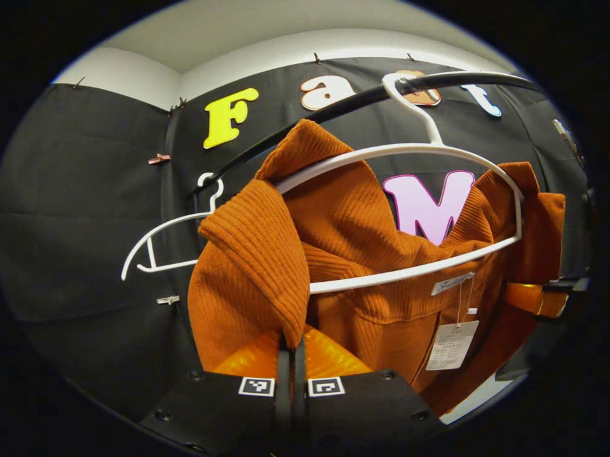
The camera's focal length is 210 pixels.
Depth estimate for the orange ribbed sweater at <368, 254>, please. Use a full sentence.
The estimated depth of the orange ribbed sweater at <368, 254> from the camera is 0.145 m.
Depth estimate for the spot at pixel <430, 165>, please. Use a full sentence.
The estimated depth of the spot at pixel <430, 165> from the camera is 0.567 m.
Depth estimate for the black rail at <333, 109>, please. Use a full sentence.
The estimated depth of the black rail at <333, 109> from the camera is 0.177 m.
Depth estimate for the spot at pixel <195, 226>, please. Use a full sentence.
The estimated depth of the spot at pixel <195, 226> from the camera is 0.776 m.
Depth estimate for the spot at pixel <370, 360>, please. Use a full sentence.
The estimated depth of the spot at pixel <370, 360> from the camera is 0.149 m.
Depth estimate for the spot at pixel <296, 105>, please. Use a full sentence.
The estimated depth of the spot at pixel <296, 105> from the camera is 0.680 m.
